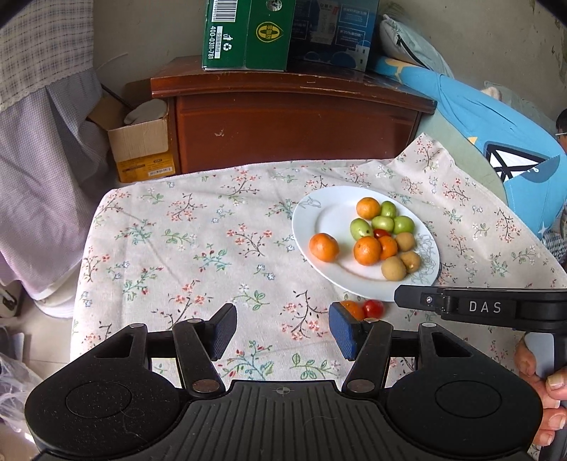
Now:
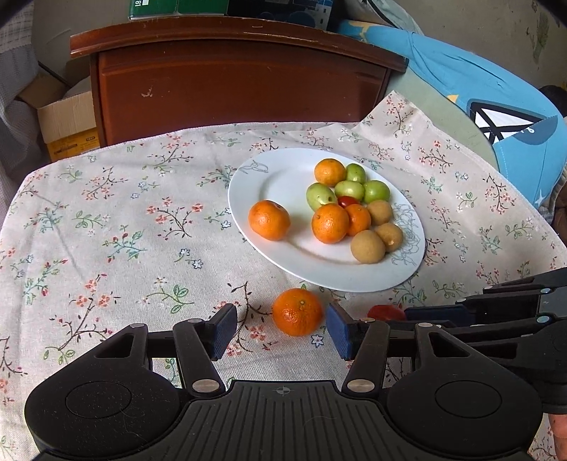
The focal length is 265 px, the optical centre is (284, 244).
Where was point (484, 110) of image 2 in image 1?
[497, 151]
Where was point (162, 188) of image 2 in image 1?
[237, 216]
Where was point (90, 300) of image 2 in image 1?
[188, 299]
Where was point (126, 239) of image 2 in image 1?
[213, 255]
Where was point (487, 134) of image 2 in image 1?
[499, 173]
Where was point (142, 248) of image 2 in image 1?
[227, 262]
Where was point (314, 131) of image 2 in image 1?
[355, 168]
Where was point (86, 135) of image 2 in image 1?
[154, 158]
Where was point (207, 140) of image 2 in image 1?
[270, 176]
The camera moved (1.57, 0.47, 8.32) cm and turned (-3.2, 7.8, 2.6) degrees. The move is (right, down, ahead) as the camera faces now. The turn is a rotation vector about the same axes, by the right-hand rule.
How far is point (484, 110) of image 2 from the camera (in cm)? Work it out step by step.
Same point in image 1: (497, 151)
Lens distortion: too large to triangulate
Depth by eye: about 25.1 cm
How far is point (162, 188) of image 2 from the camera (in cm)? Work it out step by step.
Same point in image 1: (237, 216)
Lens distortion: too large to triangulate
Depth by eye: about 24.8 cm
